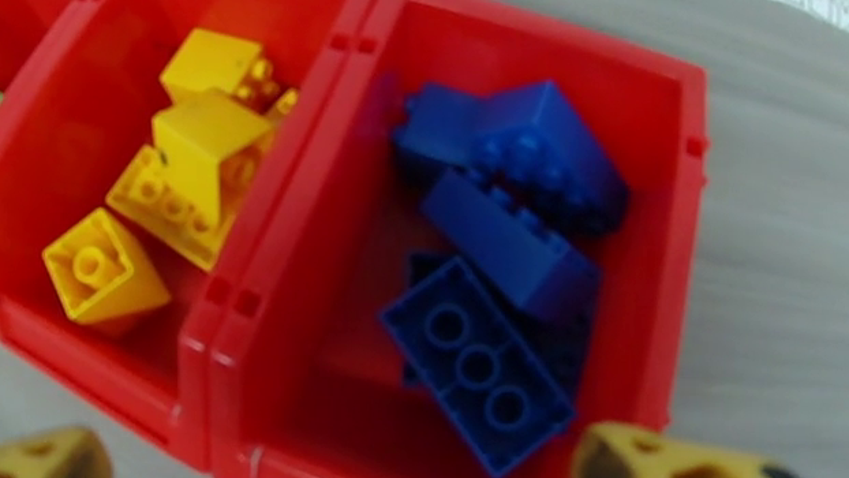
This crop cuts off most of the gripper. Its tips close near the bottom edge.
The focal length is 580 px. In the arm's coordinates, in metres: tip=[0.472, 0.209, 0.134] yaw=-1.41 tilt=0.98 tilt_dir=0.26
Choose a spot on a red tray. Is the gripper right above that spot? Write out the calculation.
Red tray: pixel (315, 406)
Where the gripper would land: (399, 467)
Error right in the image ~ -0.032 m
Error up in the image ~ 0.024 m
Image right, in the arm's axes = (cos(yaw), sin(yaw)) = (cos(-1.41), sin(-1.41)) = (0.160, -0.987)
Image up, in the arm's axes = (-sin(yaw), cos(yaw)) = (0.987, 0.160)
Move = error right * image right + error up * image up = -0.032 * (0.160, -0.987) + 0.024 * (0.987, 0.160) = (0.019, 0.035) m
Target = tip + move = (0.472, 0.209) + (0.019, 0.035) = (0.491, 0.244) m
Distance to move = sqrt(0.019**2 + 0.035**2) = 0.040 m
Lined up (within 0.02 m)? 0.040 >= 0.02, so no
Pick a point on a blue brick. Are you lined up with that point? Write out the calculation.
Blue brick: pixel (475, 363)
Where the gripper would land: (399, 467)
Error right in the image ~ 0.026 m
Error up in the image ~ 0.032 m
Image right, in the arm's axes = (cos(yaw), sin(yaw)) = (cos(-1.41), sin(-1.41)) = (0.160, -0.987)
Image up, in the arm's axes = (-sin(yaw), cos(yaw)) = (0.987, 0.160)
Move = error right * image right + error up * image up = 0.026 * (0.160, -0.987) + 0.032 * (0.987, 0.160) = (0.036, -0.021) m
Target = tip + move = (0.472, 0.209) + (0.036, -0.021) = (0.508, 0.188) m
Distance to move = sqrt(0.036**2 + (-0.021)**2) = 0.042 m
Lined up (within 0.02 m)? 0.042 >= 0.02, so no
